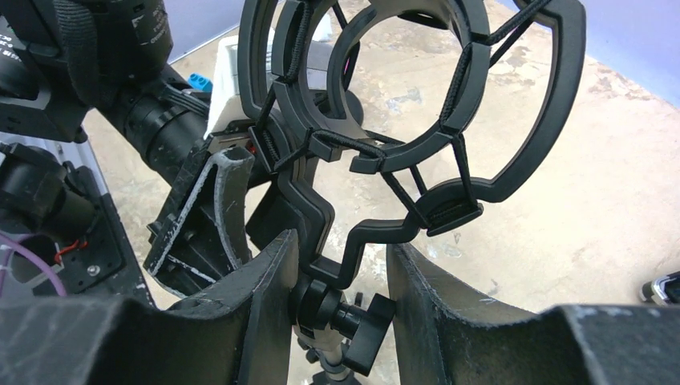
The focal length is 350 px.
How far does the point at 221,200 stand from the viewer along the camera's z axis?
180 millimetres

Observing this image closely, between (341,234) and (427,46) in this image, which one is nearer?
(341,234)

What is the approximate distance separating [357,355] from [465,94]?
0.080 meters

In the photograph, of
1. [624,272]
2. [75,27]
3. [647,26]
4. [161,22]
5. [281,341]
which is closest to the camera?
[281,341]

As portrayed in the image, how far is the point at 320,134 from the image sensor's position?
4.04 inches

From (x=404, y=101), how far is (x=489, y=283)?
0.940ft

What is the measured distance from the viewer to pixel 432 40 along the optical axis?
0.578 metres

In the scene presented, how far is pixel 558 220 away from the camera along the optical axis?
41.4cm

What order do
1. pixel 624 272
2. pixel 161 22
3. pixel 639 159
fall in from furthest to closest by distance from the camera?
pixel 639 159, pixel 624 272, pixel 161 22

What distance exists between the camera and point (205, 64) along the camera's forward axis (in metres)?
0.623

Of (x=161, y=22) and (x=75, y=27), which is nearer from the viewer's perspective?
(x=75, y=27)

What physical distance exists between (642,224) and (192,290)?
478 mm

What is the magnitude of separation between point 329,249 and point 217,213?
260 millimetres

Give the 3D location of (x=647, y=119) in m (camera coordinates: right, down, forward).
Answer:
(0.404, -0.104, 0.461)

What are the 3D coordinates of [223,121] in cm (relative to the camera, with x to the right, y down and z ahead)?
(-6.5, -4.0, 18.3)

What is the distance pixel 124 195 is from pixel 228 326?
0.548 m

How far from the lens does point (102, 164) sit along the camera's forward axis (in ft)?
1.791

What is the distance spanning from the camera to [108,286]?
17.56 inches

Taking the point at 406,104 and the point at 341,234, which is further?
the point at 406,104

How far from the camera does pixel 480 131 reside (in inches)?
19.10

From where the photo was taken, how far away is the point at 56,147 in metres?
0.541

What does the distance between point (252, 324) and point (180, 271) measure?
6.32 inches

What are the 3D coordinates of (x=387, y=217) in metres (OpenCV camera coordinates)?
(0.054, 0.027, 0.456)
